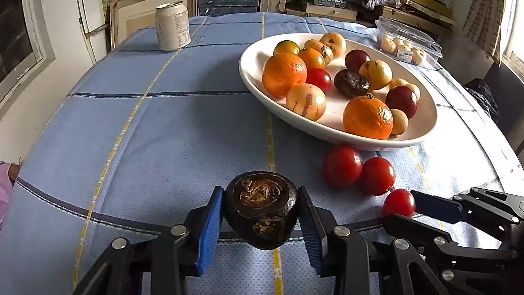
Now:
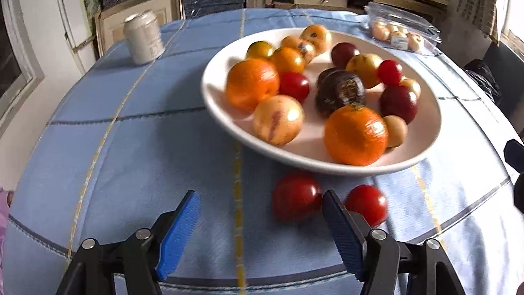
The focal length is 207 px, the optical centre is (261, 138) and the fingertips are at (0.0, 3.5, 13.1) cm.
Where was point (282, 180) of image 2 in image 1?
[313, 147]
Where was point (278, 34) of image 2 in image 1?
[300, 37]
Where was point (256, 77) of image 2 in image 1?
[293, 67]
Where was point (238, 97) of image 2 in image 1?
[275, 81]
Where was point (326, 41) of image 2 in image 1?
[342, 47]
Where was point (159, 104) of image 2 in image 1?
[191, 85]
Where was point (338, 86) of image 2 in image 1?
[353, 82]
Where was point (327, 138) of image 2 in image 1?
[347, 118]
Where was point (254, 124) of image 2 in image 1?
[287, 104]
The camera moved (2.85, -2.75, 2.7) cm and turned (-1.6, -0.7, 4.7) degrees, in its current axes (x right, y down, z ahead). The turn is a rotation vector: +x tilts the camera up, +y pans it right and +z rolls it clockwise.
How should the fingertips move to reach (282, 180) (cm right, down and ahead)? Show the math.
In image 1: (313, 147)
Lens distortion: small
Without the rotation = (313, 147) rotated by (1.6, 0.7, -4.7) degrees = (316, 137)
Shift in y = 137 - 180 = -43 px
Pixels from centre = 137 - 138 = -1 px
Depth = (focal length * move down - pixels from centre * move ahead) / shift = (207 * (-2.75) - (-1) * 2.7) / (-43) = (-569.25 - (-2.7)) / (-43) = -566.55 / (-43) = 13.2 cm
Right of the camera = (x - centre x) * depth / focal length = (282 - 261) * 13.2 / 207 = 1.3 cm
Down from the camera = (y - centre y) * depth / focal length = (180 - 138) * 13.2 / 207 = 2.7 cm
Offset = (right, down, depth) - fingertips = (1.3, 2.7, 13.2) - (0.0, 3.5, 13.1) = (1.3, -0.8, 0.1) cm
Is that point where the fingertips would close? yes
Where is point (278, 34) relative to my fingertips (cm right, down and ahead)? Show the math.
In image 1: (300, 37)
Lens distortion: too large to triangulate
Estimated depth: about 27.2 cm
Right of the camera: about 2.6 cm
Down from the camera: about -15.1 cm
Offset = (right, down, depth) - fingertips = (2.6, -15.1, 27.2) - (0.0, 3.5, 13.1) = (2.6, -18.6, 14.1) cm
Is that point where the fingertips would close? no
